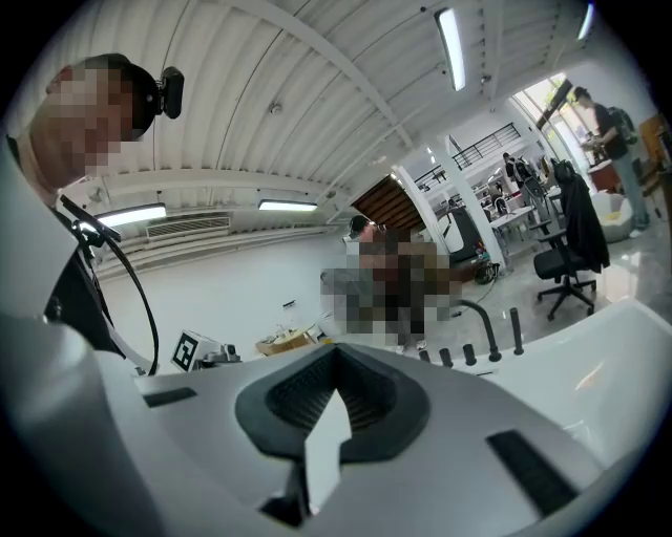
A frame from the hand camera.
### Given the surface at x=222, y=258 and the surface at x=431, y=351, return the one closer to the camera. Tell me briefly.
Looks like the surface at x=431, y=351.

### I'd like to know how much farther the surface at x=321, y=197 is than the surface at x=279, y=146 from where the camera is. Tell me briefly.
Roughly 1.1 meters.

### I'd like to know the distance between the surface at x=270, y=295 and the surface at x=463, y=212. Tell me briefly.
approx 4.1 meters

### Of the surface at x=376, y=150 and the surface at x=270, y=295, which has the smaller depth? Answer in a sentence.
The surface at x=376, y=150 is nearer the lens.

